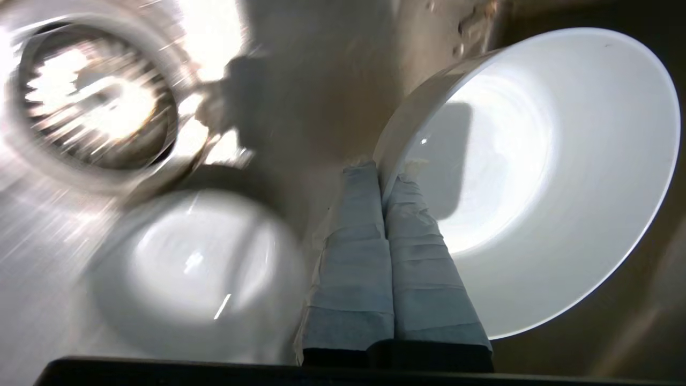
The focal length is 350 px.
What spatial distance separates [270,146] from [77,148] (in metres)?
0.11

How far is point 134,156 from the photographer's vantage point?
209mm

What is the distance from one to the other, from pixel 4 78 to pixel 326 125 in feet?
0.57

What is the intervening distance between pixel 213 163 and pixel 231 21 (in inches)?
3.37

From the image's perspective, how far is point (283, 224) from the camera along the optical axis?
9.87 inches

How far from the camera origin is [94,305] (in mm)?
227

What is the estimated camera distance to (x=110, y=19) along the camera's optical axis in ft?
0.59

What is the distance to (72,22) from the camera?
17.7 cm

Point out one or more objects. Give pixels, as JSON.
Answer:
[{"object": "white bowl", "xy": [536, 177]}]

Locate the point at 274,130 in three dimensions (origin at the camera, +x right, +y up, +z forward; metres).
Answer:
(-0.046, 0.042, 0.227)

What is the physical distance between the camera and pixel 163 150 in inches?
8.34

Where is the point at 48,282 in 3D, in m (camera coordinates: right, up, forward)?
(-0.187, -0.056, 0.215)

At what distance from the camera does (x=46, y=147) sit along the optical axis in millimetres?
195

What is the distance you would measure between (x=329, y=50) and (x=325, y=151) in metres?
0.07

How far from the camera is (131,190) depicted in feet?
0.70
